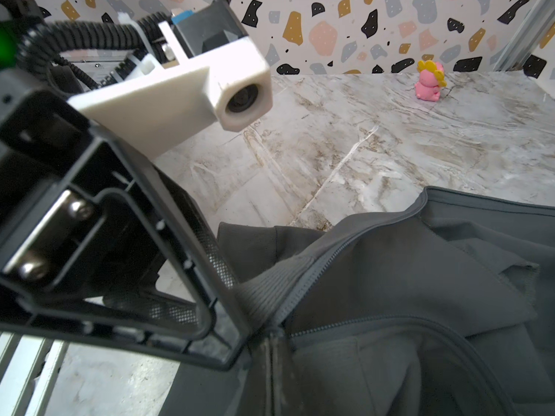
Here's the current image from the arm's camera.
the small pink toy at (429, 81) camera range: 41.5 cm
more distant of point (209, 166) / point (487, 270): point (209, 166)
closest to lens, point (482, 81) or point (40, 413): point (40, 413)
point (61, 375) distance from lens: 20.0 cm
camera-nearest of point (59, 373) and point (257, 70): point (257, 70)
